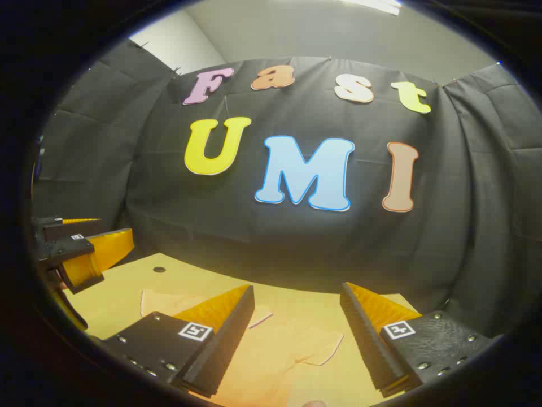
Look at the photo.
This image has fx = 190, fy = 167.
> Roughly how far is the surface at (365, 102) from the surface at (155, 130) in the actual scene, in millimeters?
roughly 1145 mm
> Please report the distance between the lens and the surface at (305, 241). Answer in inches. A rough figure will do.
24 in, roughly.
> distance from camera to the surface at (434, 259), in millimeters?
Depth: 471 mm.
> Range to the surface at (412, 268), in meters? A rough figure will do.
Its depth is about 0.51 m.
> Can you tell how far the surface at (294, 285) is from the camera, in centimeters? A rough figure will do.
62 cm from the camera.
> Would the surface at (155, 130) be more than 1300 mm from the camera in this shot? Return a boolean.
False
